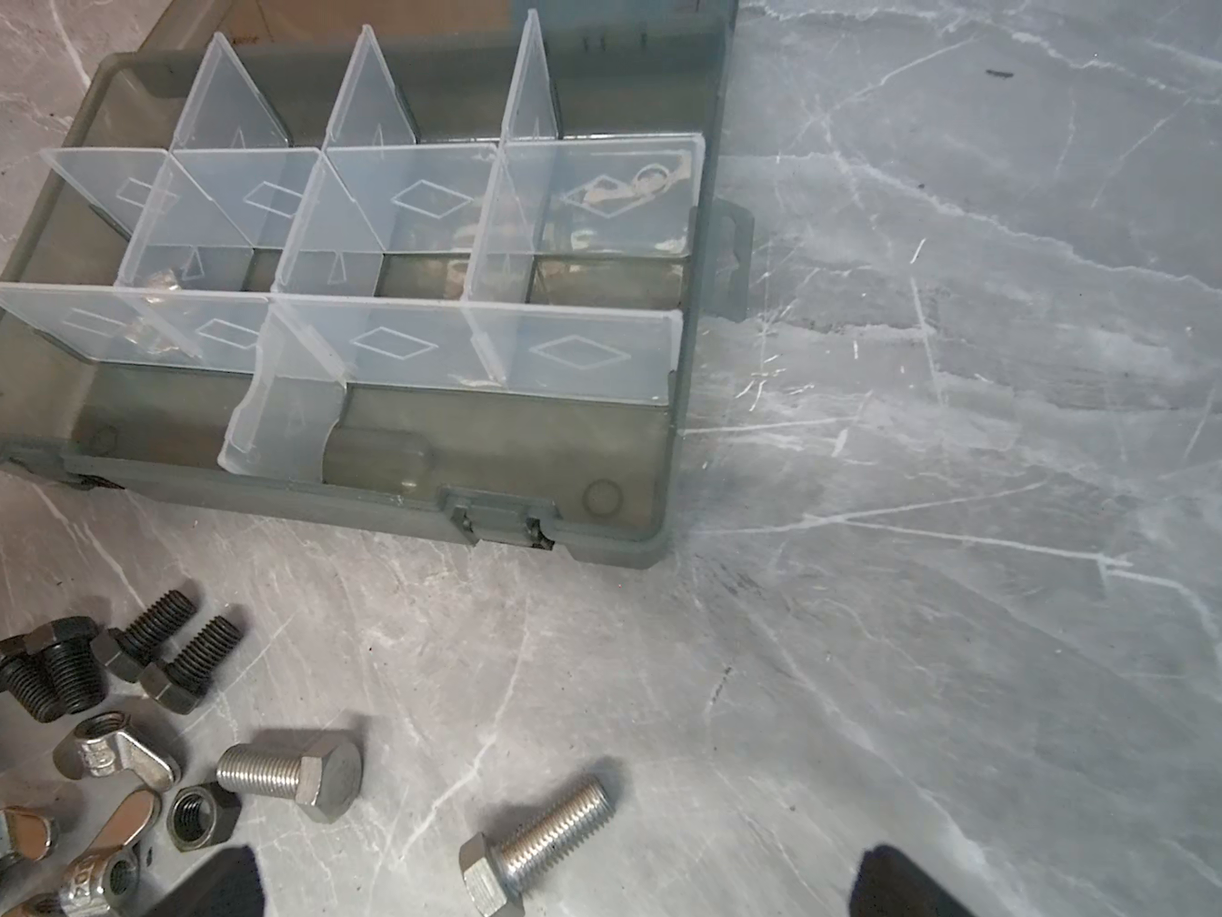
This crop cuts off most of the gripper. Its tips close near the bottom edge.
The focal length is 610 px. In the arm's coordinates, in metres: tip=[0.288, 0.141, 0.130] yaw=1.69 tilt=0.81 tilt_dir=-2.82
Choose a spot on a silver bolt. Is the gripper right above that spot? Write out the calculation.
Silver bolt: pixel (498, 870)
Spot straight below the gripper: (622, 807)
Offset right in the picture ≈ -0.037 m
Offset up in the picture ≈ -0.016 m
Picture right, in the arm's axes = (cos(yaw), sin(yaw)) = (cos(1.69), sin(1.69)) = (-0.119, 0.993)
Picture up, in the arm's axes = (-sin(yaw), cos(yaw)) = (-0.993, -0.119)
Move = offset right × picture right + offset up × picture up = -0.037 × (-0.119, 0.993) + (-0.016) × (-0.993, -0.119) = (0.020, -0.035) m
Goal = tip + move = (0.288, 0.141) + (0.020, -0.035) = (0.308, 0.106) m
Length of the move = √(0.020² + (-0.035)²) = 0.040 m
Lined up (within 0.02 m)? 0.040 ≥ 0.02, so no
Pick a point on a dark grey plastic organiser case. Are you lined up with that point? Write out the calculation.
Dark grey plastic organiser case: pixel (407, 380)
Spot straight below the gripper: (622, 807)
Offset right in the picture ≈ -0.083 m
Offset up in the picture ≈ 0.156 m
Picture right, in the arm's axes = (cos(yaw), sin(yaw)) = (cos(1.69), sin(1.69)) = (-0.119, 0.993)
Picture up, in the arm's axes = (-sin(yaw), cos(yaw)) = (-0.993, -0.119)
Move = offset right × picture right + offset up × picture up = -0.083 × (-0.119, 0.993) + 0.156 × (-0.993, -0.119) = (-0.145, -0.101) m
Goal = tip + move = (0.288, 0.141) + (-0.145, -0.101) = (0.143, 0.040) m
Length of the move = √((-0.145)² + (-0.101)²) = 0.177 m
Lined up (within 0.02 m)? 0.177 ≥ 0.02, so no
